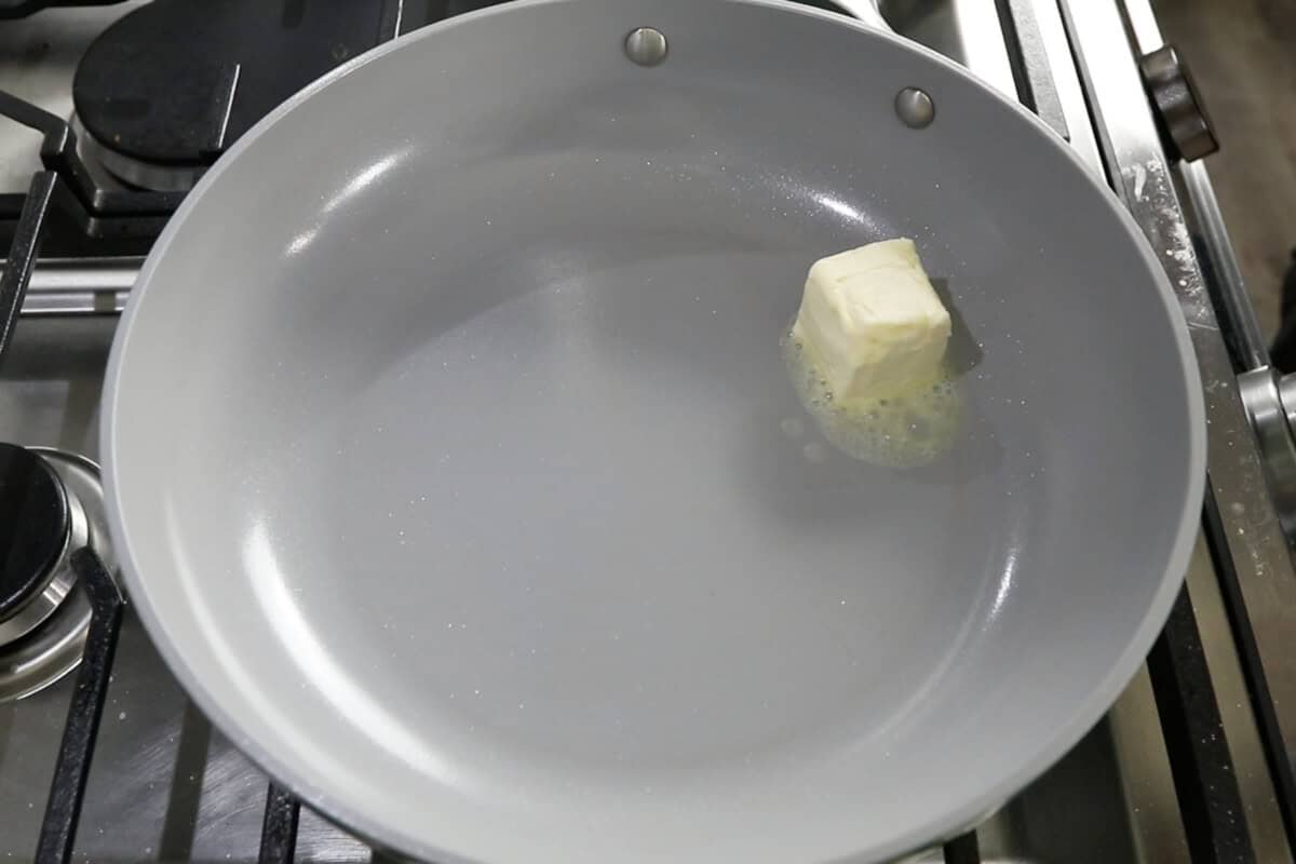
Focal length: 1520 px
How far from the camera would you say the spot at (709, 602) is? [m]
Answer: 0.376
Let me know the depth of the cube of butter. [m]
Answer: 0.385
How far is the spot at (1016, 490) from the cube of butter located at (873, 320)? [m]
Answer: 0.059
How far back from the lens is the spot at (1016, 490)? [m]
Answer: 0.393
